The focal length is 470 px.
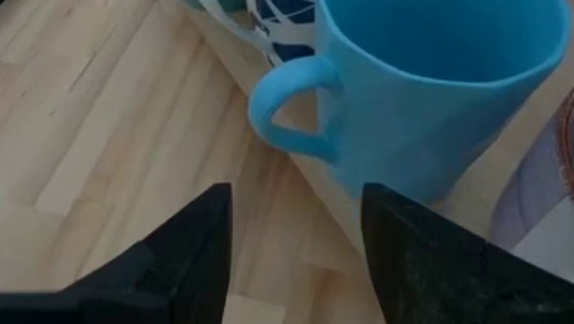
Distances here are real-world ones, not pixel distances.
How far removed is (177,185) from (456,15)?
17.8 centimetres

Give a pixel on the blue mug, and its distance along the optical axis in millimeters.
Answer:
(433, 67), 221 millimeters

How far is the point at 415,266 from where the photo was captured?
0.081 m

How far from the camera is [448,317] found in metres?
0.072

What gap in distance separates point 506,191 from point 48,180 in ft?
0.821

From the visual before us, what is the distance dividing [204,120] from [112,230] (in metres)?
0.091

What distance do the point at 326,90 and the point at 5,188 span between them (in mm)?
215

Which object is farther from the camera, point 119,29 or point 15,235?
point 119,29

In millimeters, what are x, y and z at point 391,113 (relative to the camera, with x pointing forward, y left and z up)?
(161, -35, 17)

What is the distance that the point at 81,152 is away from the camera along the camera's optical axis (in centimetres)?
29.2

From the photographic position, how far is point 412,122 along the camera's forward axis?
160mm

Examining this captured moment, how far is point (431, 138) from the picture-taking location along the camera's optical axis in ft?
0.548

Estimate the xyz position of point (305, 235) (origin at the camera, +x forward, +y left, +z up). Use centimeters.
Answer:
(26.6, -1.0, -4.0)

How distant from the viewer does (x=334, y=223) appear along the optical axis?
27.1 centimetres

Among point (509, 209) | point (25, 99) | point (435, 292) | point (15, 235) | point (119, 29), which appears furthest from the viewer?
point (119, 29)

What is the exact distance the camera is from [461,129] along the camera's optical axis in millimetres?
162

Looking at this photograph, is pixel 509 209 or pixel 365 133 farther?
pixel 365 133

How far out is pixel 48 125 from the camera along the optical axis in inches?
11.92
